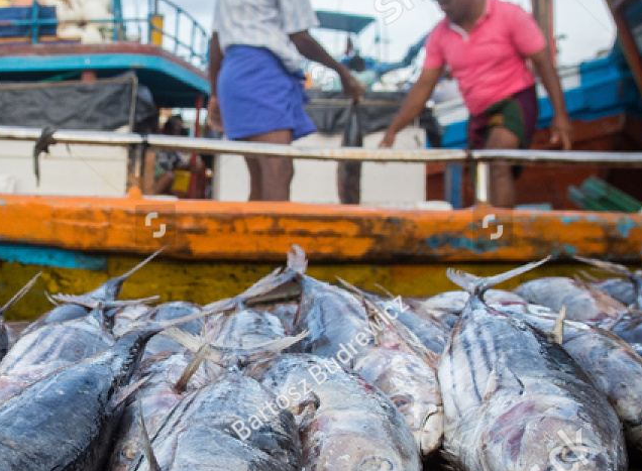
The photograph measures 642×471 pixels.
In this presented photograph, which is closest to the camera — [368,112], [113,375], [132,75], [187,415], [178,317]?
[187,415]

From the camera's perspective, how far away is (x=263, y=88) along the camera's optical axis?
5284 millimetres

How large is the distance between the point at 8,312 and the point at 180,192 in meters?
7.41

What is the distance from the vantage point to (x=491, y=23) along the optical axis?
6.68 meters

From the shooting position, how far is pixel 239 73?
5281 mm

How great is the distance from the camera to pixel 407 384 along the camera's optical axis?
2.48 metres

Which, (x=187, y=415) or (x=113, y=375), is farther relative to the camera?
(x=113, y=375)

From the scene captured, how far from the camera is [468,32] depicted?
677 cm

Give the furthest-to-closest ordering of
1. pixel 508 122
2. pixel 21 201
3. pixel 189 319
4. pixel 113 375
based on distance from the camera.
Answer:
pixel 508 122 > pixel 21 201 > pixel 189 319 > pixel 113 375

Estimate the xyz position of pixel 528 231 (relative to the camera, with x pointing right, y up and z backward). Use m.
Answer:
(1.12, 0.02, -4.59)

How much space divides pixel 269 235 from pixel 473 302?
4.68 ft

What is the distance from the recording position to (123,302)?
3184 mm

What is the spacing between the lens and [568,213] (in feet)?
15.7

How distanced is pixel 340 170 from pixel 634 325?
551cm

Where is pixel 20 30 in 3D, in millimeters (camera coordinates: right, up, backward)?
(-4262, 2947, -10159)

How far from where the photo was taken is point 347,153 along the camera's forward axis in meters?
4.15

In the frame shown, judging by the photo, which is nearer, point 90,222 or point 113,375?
point 113,375

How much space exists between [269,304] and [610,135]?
8.01 meters

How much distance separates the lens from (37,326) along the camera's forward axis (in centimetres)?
279

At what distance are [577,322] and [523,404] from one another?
934 mm

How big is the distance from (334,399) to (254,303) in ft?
5.06

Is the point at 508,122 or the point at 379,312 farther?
the point at 508,122

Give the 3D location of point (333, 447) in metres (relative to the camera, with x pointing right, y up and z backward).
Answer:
(0.02, -0.52, -1.86)
